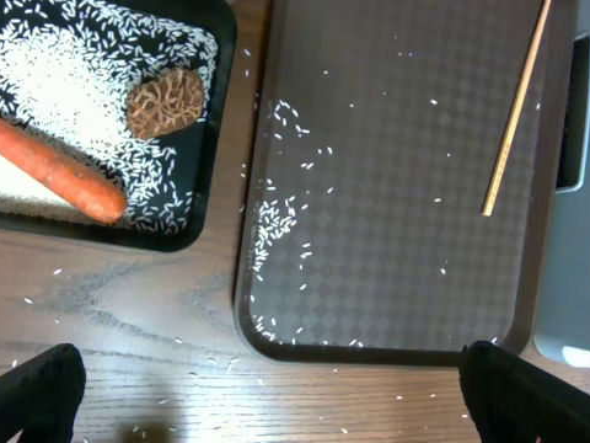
Q1. What's the sideways correction so the jaws line up with the orange carrot at (82, 188)? No need to be exact. Use a full sentence.
A1. For the fingers to line up with the orange carrot at (82, 188), the hand should shift 0.13 m to the left.

Q2. Tell me the distance from the camera to the black tray at (419, 272). No need to be exact. Use a full sentence.
A2. The camera is separated from the black tray at (419, 272) by 0.37 m.

Q3. Is the black tray at (419, 272) leftward or rightward of the gripper? Use a full sentence.
A3. To bring the tool in line with the black tray at (419, 272), nudge it right.

Q4. How far in the gripper's pointing direction does the orange carrot at (82, 188) lie beyond the fingertips? No need to be exact. Use a full sentence.
A4. For the fingertips to be even with the orange carrot at (82, 188), the arm must advance 0.19 m.

